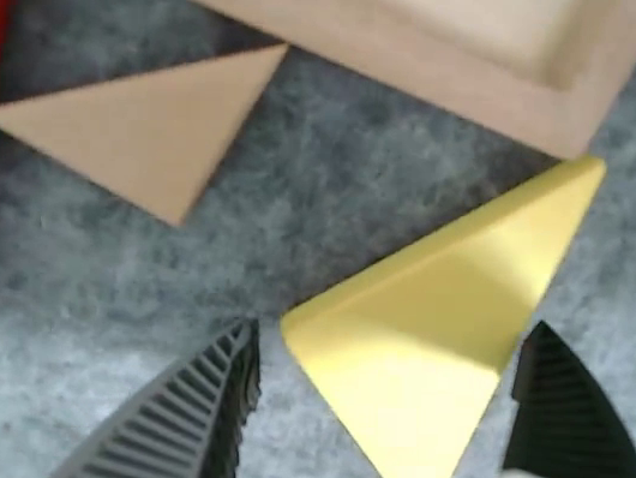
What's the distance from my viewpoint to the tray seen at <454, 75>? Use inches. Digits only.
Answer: 3.9
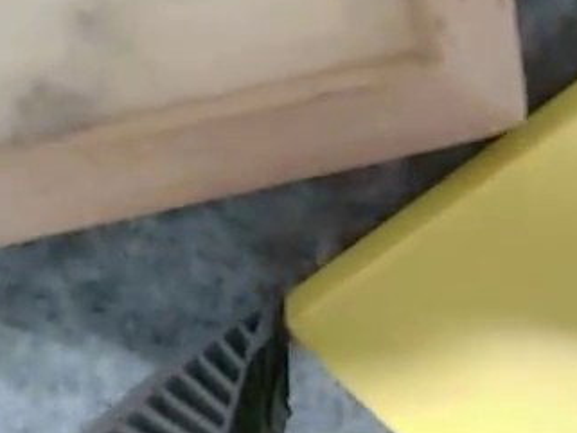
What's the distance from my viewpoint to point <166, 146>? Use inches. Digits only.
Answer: 4.1
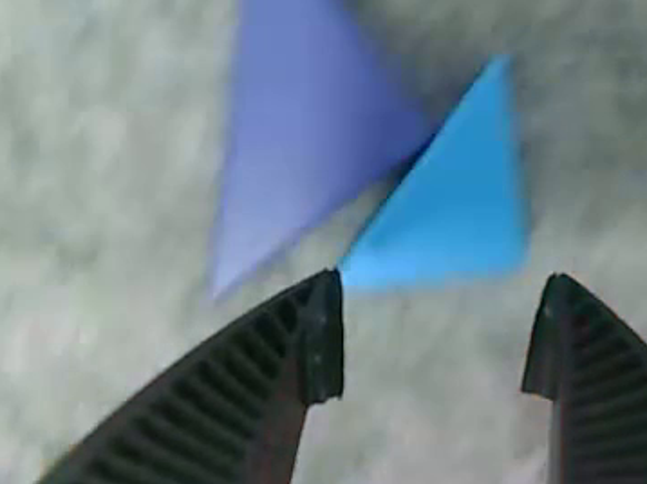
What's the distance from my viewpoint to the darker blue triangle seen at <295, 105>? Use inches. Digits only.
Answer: 5.3
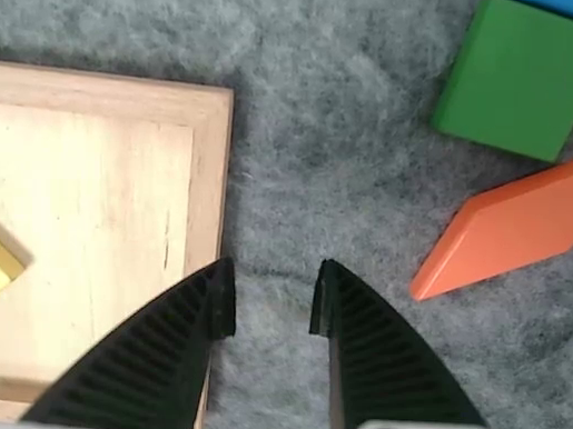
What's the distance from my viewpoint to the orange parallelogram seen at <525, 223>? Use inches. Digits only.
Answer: 5.8
